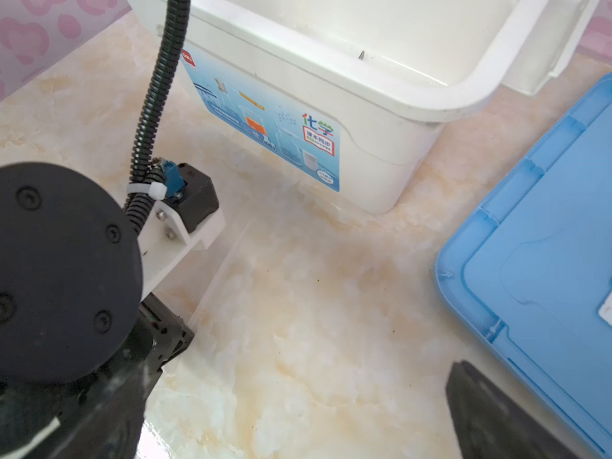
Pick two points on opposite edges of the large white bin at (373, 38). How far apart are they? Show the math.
Physical size: about 28.7 cm
Opposite edges: (187, 69), (562, 69)
Size in the image = 562 - 187 = 375 px
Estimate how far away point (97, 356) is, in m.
0.090
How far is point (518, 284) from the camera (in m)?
0.260
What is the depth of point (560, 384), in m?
0.228
